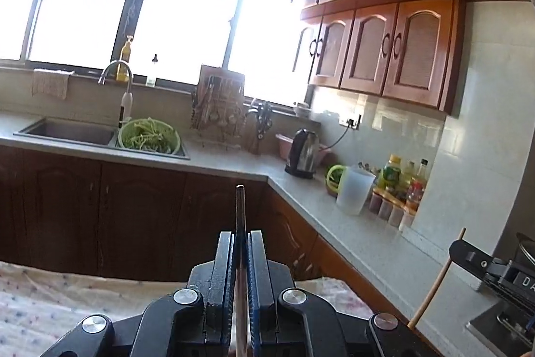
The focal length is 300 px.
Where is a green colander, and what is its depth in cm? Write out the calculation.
Location: (149, 135)
Opposite edges: (119, 130), (181, 139)
Size in pixels = √((181 − 119)² + (139 − 130)²) = 63 px
Physical size ≈ 30.8 cm
Distance from the camera = focal length × physical size / size in pixels = 300 × 30.8 / 63 = 146.7 cm
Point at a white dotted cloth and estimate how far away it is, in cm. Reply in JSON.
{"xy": [11, 315], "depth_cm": 33.0}
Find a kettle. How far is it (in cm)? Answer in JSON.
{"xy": [302, 159], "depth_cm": 141.1}
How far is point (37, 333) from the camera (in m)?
0.325
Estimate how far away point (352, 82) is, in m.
1.246
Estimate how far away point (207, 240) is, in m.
1.342
